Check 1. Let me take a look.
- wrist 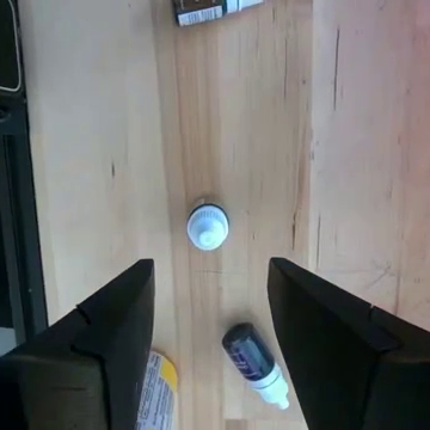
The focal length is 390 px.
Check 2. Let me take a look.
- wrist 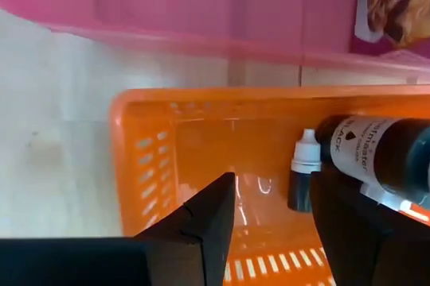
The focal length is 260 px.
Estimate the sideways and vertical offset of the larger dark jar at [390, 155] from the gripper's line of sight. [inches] 1.7 inches to the right and 0.6 inches up should do it.
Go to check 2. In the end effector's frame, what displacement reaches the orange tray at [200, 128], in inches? The move is 1.6 inches to the left, 0.4 inches up and 1.8 inches forward.
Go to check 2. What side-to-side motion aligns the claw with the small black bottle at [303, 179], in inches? It's 0.7 inches to the right.
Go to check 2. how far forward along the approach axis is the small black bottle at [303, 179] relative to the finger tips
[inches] Roughly 1.4 inches ahead of the tips.
